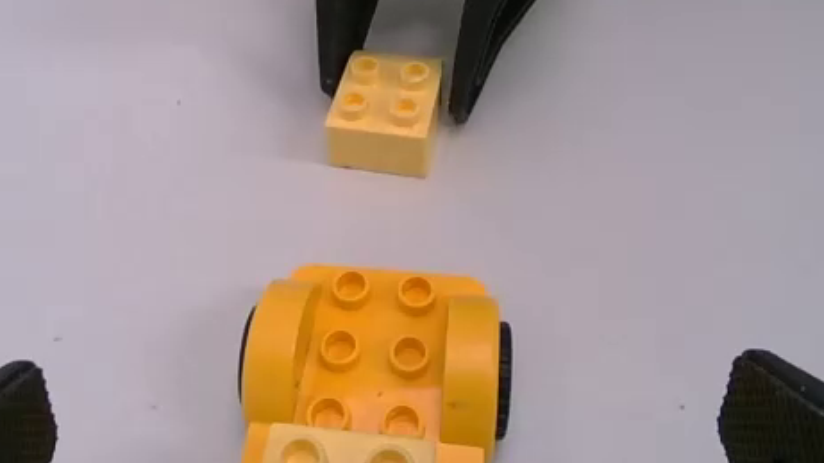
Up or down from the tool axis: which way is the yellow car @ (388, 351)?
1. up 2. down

2. down

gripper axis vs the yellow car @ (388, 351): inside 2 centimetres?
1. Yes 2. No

2. No

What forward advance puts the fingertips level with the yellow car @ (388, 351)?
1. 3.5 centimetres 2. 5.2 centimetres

2. 5.2 centimetres

